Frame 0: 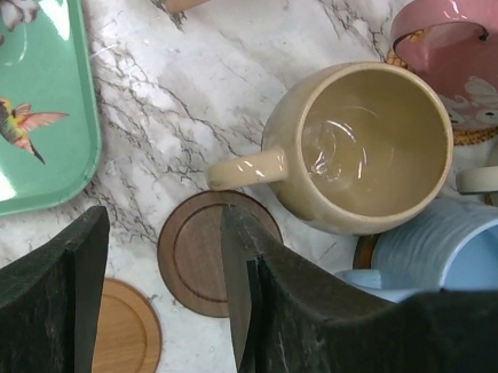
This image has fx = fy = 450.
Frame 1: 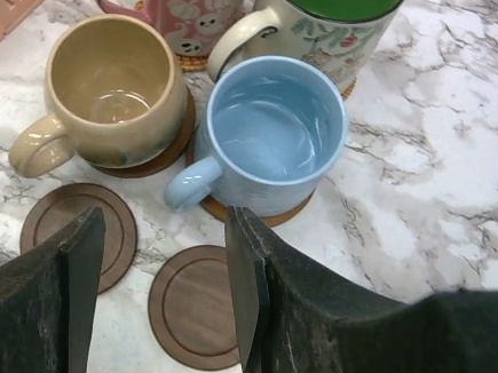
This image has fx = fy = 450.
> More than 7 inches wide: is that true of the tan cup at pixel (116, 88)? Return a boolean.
false
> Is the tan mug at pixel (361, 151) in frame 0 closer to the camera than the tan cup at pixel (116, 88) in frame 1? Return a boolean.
true
